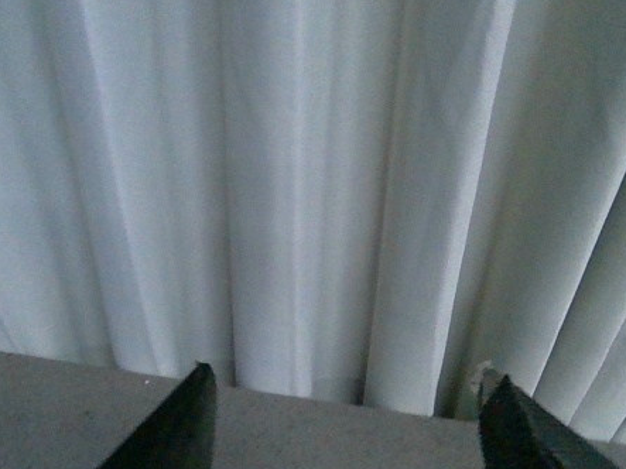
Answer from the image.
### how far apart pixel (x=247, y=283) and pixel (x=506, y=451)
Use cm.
41.5 centimetres

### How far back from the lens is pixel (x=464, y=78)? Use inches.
14.5 inches

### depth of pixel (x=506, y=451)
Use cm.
8.4 centimetres

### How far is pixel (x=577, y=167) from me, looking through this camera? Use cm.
38.8 centimetres

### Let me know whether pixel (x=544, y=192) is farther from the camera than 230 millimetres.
Yep

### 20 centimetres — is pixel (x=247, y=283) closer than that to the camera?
Nope

